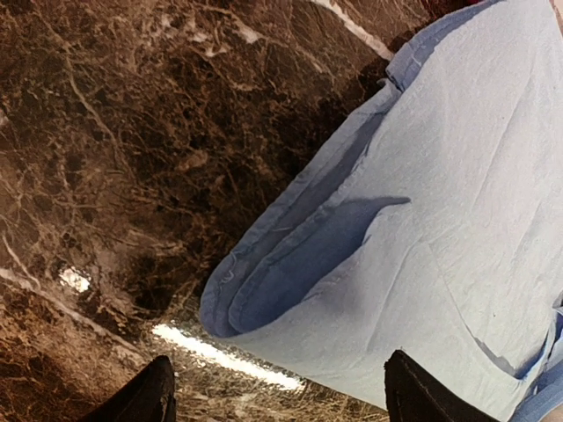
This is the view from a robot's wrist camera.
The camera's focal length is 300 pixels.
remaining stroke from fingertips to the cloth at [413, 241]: 5.0 centimeters
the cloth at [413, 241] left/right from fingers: 6.2 centimeters right
